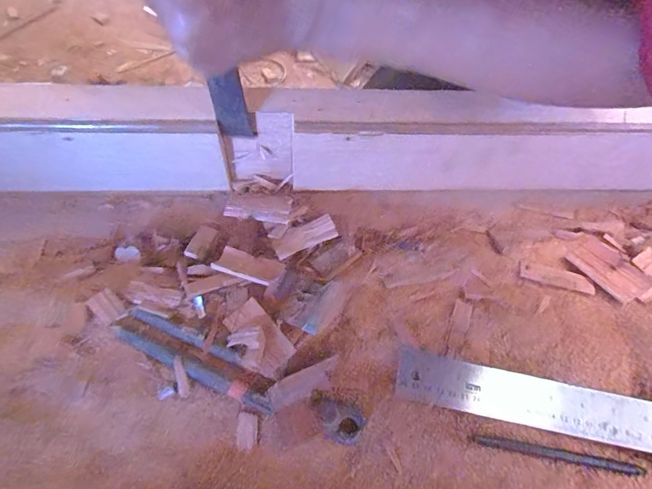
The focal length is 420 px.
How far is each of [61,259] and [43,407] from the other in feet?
0.467

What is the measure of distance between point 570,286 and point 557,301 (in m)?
0.026

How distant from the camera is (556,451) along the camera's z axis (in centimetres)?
32.9

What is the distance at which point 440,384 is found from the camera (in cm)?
34.4

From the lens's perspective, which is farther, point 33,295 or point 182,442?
point 33,295

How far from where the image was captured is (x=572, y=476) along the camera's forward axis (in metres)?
0.324

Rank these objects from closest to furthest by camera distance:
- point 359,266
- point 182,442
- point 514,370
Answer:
point 182,442 < point 514,370 < point 359,266

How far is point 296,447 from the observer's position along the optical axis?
1.064 feet

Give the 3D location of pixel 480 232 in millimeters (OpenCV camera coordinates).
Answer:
(169, -13, 457)

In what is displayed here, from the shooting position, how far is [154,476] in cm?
31.1

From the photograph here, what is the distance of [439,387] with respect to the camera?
0.342 metres

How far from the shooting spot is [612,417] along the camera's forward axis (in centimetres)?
34.0

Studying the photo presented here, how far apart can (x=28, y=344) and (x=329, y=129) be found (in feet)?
1.020

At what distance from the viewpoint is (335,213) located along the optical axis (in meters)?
0.443

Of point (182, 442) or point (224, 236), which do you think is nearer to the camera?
point (182, 442)

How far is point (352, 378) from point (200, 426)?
126 millimetres

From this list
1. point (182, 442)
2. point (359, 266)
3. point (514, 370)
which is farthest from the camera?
point (359, 266)

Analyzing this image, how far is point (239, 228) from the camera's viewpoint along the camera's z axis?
1.417 feet

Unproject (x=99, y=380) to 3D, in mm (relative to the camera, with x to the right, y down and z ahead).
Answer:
(-184, 110, 341)

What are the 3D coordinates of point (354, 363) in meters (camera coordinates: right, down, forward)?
(0.024, 0.099, 0.348)

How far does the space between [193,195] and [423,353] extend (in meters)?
0.284

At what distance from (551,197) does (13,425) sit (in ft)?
1.854
